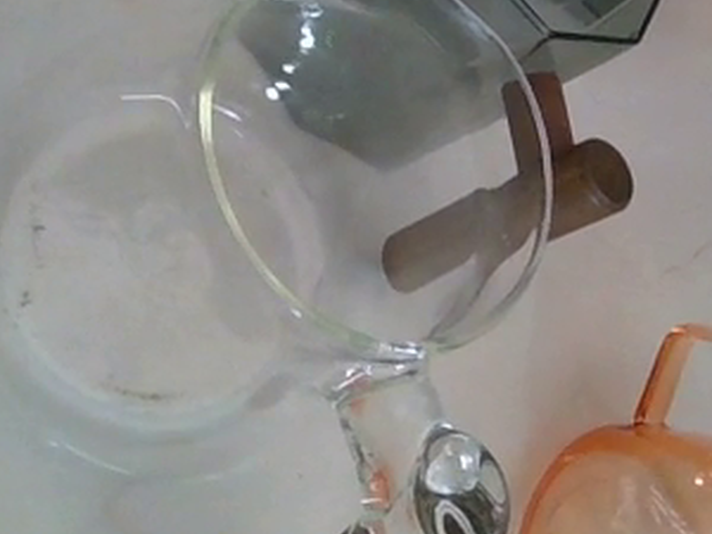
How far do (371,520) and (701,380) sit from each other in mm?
233

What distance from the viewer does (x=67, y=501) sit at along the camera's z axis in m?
0.234

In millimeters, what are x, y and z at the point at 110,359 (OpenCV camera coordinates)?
(-61, 23, 244)

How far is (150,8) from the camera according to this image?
266 millimetres

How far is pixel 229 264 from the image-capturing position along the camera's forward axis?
0.266 m

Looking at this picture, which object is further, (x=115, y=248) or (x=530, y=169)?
(x=115, y=248)

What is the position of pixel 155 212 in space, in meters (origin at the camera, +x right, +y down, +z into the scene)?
(-0.054, -0.015, 0.257)

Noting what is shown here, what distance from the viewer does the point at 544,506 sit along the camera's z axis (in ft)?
0.968

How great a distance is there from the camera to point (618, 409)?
1.102ft

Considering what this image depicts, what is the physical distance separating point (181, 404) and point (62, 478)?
3.3 centimetres

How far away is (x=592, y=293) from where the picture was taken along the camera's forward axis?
34.0 centimetres

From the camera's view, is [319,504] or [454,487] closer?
[454,487]

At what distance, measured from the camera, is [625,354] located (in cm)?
34.3

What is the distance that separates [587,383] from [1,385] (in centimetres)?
19.3

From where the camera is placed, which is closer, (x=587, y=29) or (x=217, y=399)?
(x=587, y=29)

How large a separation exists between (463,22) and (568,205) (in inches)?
1.98

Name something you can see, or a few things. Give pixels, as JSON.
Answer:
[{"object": "glass server", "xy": [345, 164]}]

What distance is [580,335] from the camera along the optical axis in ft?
1.091
